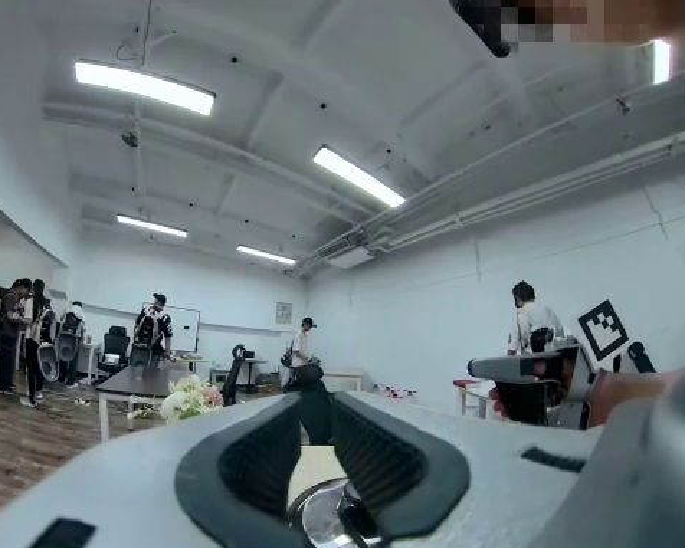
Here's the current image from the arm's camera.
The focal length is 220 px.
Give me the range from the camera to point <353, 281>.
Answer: Point <353, 281> sits about 488cm away.
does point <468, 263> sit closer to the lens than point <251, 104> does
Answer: No.
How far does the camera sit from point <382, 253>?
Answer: 444cm or so.
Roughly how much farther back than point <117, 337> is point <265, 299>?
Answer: Point <265, 299> sits 242cm further back.
